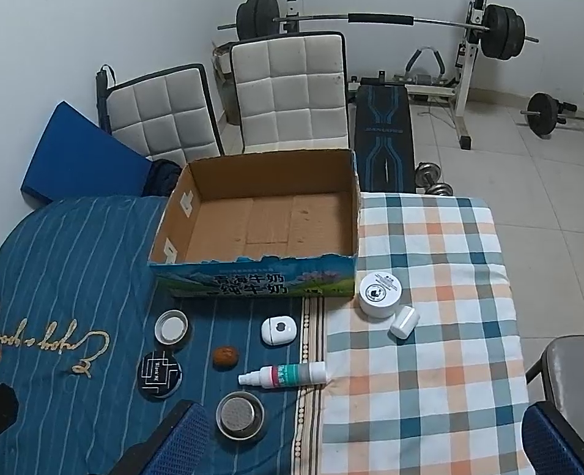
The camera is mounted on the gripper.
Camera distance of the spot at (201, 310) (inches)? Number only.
24.9

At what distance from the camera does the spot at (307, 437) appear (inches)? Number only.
18.4

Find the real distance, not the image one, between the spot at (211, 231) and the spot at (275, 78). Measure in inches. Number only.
29.3

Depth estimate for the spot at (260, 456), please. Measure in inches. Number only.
18.1

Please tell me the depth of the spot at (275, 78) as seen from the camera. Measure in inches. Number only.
49.1

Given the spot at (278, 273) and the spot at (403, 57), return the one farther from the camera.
spot at (403, 57)

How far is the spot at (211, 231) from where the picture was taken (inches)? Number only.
29.2

